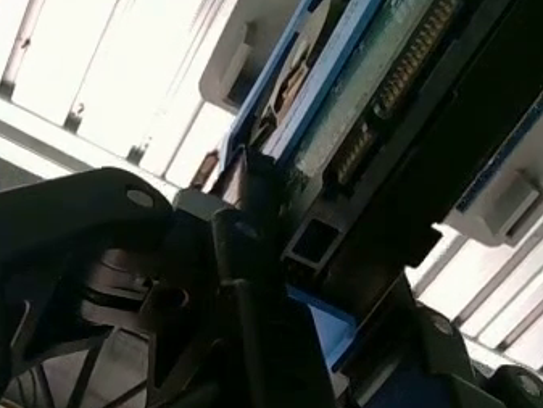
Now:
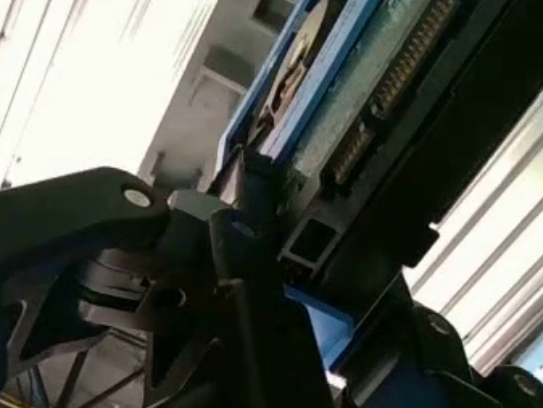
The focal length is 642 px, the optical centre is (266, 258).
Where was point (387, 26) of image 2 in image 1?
moved
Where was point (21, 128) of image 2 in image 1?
out of view
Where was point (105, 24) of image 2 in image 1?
out of view
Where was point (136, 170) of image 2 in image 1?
[201, 68]
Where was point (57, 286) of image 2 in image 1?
on the gripper
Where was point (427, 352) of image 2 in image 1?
on the gripper
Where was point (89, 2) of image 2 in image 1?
out of view
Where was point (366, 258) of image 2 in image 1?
moved
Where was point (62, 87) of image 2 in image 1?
out of view
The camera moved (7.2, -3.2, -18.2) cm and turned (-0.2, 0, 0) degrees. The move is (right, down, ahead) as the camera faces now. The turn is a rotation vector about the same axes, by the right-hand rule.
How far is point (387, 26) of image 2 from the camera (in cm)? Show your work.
Match in image 1: it moved, so can't triangulate
Depth ≈ 12.0 cm
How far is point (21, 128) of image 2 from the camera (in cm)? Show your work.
Match in image 1: out of view, so can't triangulate
Depth ≈ 51.6 cm
